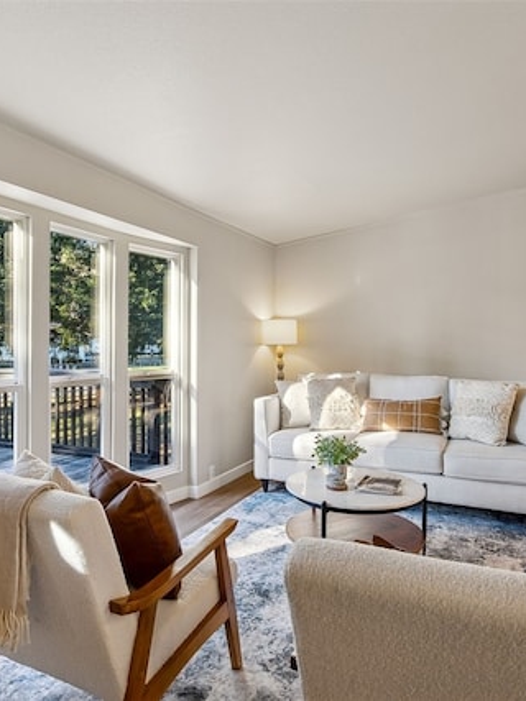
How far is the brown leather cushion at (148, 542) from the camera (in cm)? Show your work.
Opposite edges: (129, 485), (156, 577)
True size ≈ 29.3 cm
Size in pixels = √((156 − 129)² + (577 − 485)²) = 96 px
Focal length ≈ 480 px
Depth = focal length × true size / size in pixels = 480 × 29.3 / 96 = 146.5 cm
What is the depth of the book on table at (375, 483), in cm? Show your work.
Opposite edges: (357, 483), (401, 487)
True size ≈ 25.4 cm
Size in pixels = √((401 − 357)² + (487 − 483)²) = 44 px
Depth = focal length × true size / size in pixels = 480 × 25.4 / 44 = 277.1 cm
